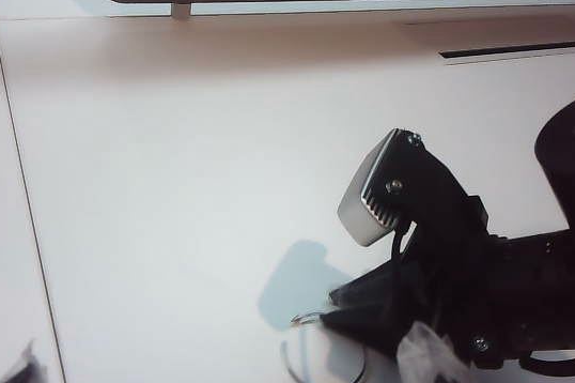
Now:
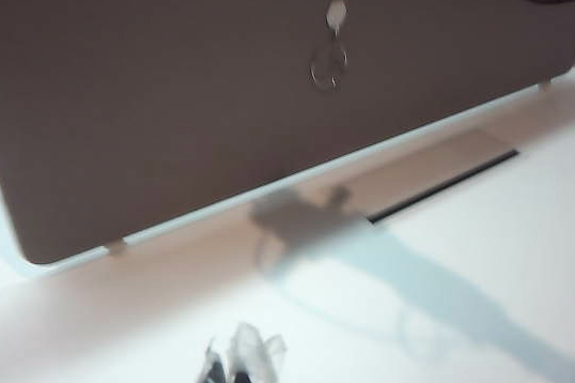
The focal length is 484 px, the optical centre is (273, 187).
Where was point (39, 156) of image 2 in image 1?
out of view
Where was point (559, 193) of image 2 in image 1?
out of view
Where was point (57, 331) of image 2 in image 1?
[117, 58]
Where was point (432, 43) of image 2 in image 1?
out of view
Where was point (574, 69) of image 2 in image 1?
out of view
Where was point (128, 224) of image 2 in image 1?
out of view
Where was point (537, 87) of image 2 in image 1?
out of view
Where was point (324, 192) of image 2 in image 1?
[397, 24]
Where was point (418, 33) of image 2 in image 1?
out of view
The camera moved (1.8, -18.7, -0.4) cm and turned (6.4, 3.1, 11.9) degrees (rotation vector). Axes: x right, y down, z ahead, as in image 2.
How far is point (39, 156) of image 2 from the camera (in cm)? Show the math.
Match in image 1: out of view, so can't triangulate
Depth by eye ≈ 45.9 cm
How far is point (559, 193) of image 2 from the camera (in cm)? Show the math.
Match in image 1: out of view, so can't triangulate
Depth by eye ≈ 76.5 cm
